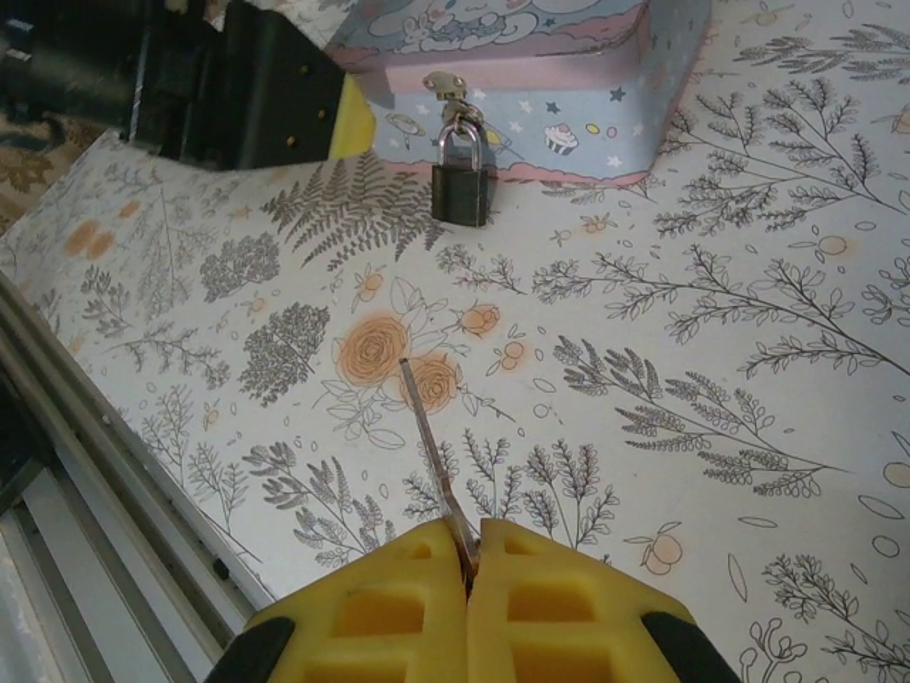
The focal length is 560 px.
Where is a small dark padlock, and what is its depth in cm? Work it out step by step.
Pixel: (459, 188)
Edges: (459, 120), (459, 224)
Size in the image = 224 - 120 = 104 px
Actual size ≈ 5.0 cm
Depth = focal length × actual size / size in the image = 560 × 5.0 / 104 = 26.9 cm
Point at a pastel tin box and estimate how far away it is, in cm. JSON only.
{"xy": [576, 81], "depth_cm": 22.2}
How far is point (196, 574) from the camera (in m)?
0.258
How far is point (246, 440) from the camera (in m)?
0.283
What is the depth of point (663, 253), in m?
0.240
